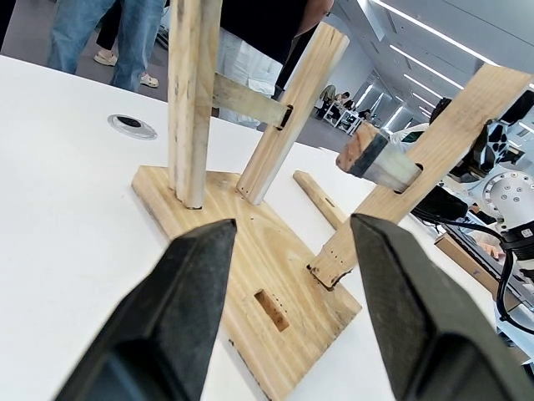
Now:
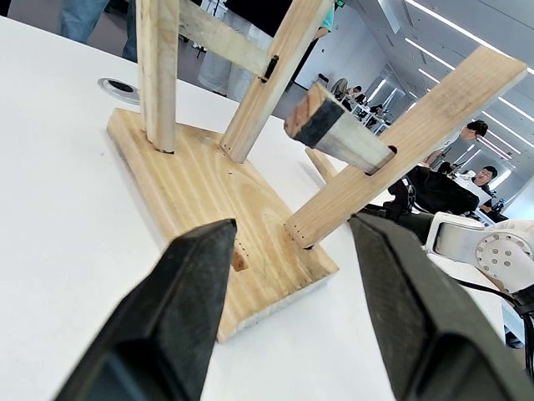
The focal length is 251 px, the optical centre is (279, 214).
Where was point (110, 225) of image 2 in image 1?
[138, 266]
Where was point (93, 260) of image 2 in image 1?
hidden
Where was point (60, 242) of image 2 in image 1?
[98, 287]
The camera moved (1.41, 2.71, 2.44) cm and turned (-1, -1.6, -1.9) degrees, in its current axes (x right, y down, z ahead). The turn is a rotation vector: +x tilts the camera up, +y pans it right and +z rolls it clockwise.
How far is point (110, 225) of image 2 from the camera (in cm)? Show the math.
In image 1: (138, 266)
Lens distortion: small
With the camera's turn undone = (138, 266) rotated by (1, 1.6, 1.9) degrees = (146, 256)
Disparity in x = 146 - 110 = 36 px
Pixels from centre = 146 - 279 = -133 px
Depth = (focal length * move right - pixels from centre * move ahead) / disparity = (251 * 1.41 - (-133) * 2.44) / 36 = (353.91 - (-324.52)) / 36 = 678.43 / 36 = 18.8 cm
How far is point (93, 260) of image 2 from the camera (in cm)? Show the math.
In image 1: hidden, so can't triangulate
Depth by eye ≈ 16.7 cm
